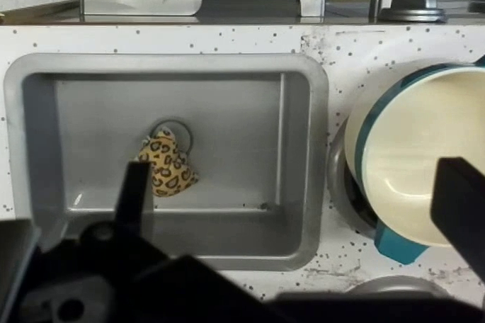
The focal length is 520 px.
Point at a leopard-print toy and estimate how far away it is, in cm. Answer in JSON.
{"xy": [168, 163], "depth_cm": 47.8}
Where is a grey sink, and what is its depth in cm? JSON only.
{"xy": [166, 64], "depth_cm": 41.9}
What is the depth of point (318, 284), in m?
0.473
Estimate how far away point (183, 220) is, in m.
0.525
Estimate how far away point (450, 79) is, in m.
0.386
